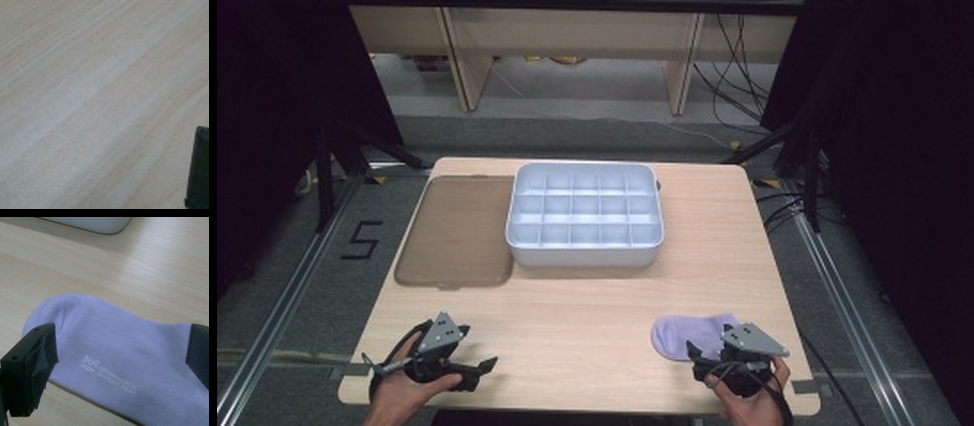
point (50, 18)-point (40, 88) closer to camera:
point (40, 88)
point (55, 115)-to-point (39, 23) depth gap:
2.6 centimetres
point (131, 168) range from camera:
13.7 centimetres
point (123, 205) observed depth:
12.8 centimetres
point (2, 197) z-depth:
12.1 centimetres
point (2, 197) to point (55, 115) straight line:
4.0 centimetres
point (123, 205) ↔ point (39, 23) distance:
9.5 centimetres
